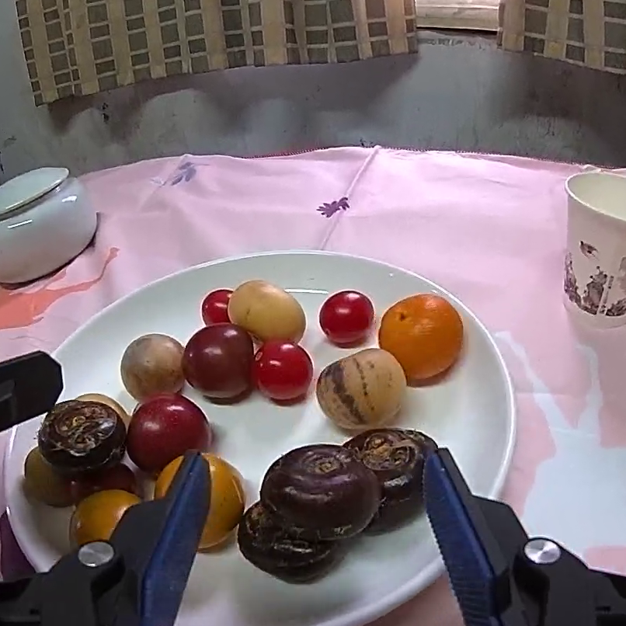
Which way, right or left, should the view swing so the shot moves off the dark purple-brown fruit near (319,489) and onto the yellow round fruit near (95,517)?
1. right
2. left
2

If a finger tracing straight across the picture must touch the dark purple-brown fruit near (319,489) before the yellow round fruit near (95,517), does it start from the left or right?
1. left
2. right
2

